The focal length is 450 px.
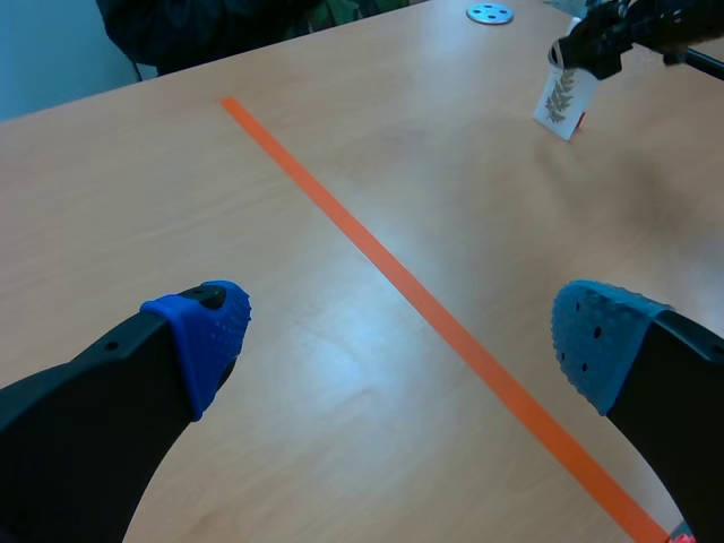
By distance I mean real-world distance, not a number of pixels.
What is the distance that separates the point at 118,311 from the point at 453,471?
0.278 meters

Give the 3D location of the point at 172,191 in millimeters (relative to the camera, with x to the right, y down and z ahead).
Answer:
(-189, -87, 433)

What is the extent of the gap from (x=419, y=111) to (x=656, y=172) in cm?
27.0

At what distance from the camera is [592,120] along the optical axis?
53.1cm

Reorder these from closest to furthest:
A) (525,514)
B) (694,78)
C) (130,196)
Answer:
(525,514)
(130,196)
(694,78)

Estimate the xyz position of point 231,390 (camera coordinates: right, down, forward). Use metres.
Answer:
(-0.095, 0.078, 0.313)

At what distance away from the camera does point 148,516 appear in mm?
265

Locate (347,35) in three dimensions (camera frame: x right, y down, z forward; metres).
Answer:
(-0.025, -0.353, 0.636)

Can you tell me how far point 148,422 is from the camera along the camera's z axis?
8.5 centimetres

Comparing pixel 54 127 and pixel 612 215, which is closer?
pixel 612 215

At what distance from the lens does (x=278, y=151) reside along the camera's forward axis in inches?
18.69

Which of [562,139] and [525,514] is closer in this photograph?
[525,514]

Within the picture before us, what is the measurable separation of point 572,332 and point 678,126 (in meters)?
0.569

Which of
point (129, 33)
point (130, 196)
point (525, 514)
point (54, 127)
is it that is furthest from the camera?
point (129, 33)

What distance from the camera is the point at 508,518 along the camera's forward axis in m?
0.268

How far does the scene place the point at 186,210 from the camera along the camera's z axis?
41.8 centimetres

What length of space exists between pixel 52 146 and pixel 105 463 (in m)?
0.522

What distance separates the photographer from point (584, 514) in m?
0.270

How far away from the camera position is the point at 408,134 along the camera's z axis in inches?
19.66

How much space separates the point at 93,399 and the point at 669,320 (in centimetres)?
10.3

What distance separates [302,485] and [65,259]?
284 mm

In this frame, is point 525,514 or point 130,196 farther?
point 130,196

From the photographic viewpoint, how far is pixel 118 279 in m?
0.368
